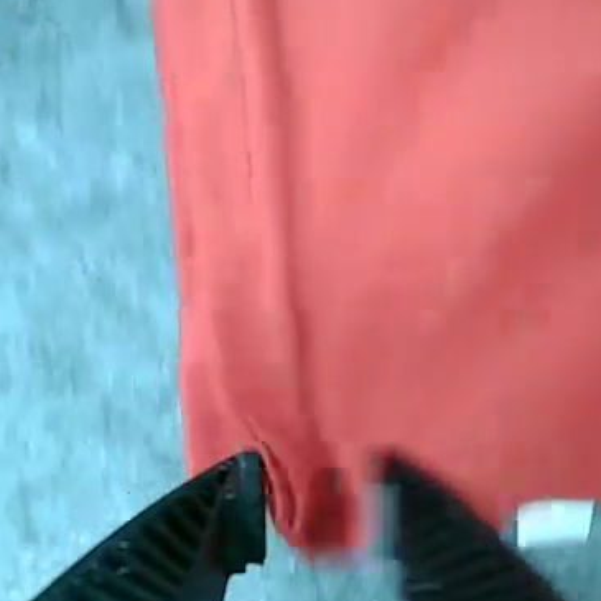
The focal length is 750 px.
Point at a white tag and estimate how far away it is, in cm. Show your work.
Pixel: (554, 524)
Endpoints: (516, 527), (591, 519)
Size in pixels = √((591 - 516)² + (527 - 519)²) = 75 px
Physical size ≈ 1.6 cm
Distance from the camera = focal length × physical size / size in pixels = 750 × 1.6 / 75 = 16.0 cm
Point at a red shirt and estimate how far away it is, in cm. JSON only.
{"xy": [447, 214], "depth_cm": 15.2}
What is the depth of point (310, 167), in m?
0.154
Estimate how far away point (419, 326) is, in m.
0.153
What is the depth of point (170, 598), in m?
0.093
